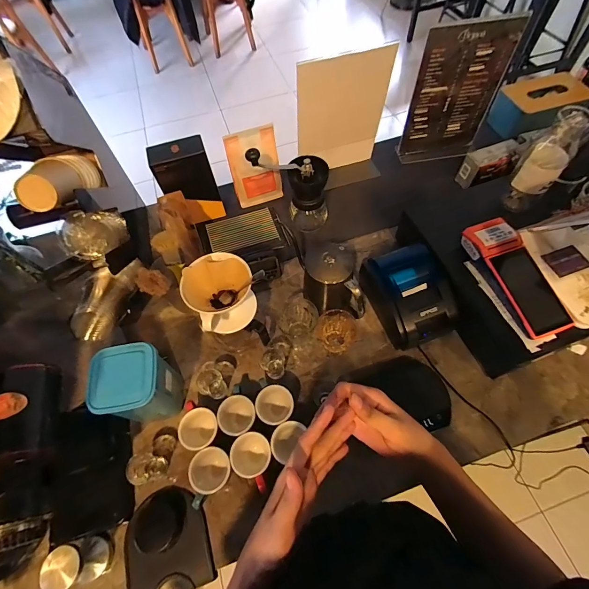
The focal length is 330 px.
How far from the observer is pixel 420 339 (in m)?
0.610

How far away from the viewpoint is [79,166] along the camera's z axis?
56.2 cm

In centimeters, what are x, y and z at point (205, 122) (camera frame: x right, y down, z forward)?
(-63.9, -122.4, 234.6)

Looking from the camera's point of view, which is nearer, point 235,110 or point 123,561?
point 123,561

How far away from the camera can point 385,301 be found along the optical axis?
62.0 centimetres

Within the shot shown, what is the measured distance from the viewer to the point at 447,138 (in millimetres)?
864

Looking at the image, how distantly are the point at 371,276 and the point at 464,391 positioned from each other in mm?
268

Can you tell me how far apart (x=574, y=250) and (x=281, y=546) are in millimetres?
660

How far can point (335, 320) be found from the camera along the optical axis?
2.146 ft

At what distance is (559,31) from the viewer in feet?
6.494

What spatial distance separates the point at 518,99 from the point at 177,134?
83.08 inches

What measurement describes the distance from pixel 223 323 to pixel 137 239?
0.413 meters

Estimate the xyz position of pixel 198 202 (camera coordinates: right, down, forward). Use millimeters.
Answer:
(-225, -216, 775)

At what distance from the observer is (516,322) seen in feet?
1.779

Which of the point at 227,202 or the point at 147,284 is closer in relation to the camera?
the point at 147,284

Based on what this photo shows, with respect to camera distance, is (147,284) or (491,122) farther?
(491,122)

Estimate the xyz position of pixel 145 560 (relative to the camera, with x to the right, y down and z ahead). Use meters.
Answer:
(-0.226, 0.403, 0.504)

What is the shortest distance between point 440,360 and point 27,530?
64.9 cm

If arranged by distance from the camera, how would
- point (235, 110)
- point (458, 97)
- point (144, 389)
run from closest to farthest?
point (144, 389)
point (458, 97)
point (235, 110)

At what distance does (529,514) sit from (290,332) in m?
1.177

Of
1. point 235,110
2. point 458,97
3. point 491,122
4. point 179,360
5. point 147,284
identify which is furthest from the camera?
point 235,110

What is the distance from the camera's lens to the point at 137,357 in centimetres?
50.1

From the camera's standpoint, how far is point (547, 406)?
0.567m
